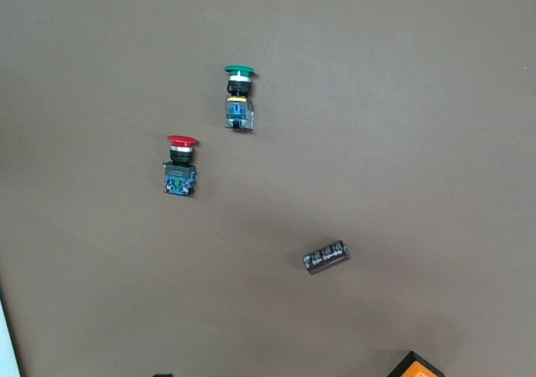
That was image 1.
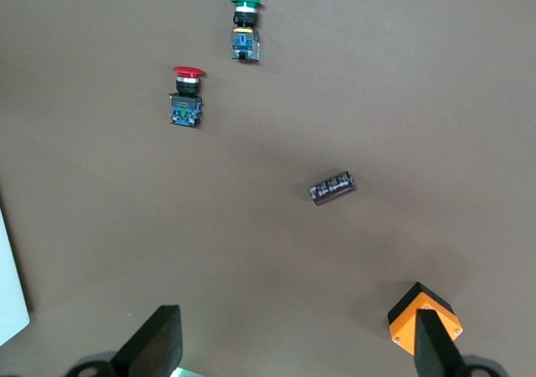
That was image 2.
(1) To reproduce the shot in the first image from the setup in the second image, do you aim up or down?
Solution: Up
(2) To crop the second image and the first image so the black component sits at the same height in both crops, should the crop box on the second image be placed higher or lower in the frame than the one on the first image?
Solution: Higher
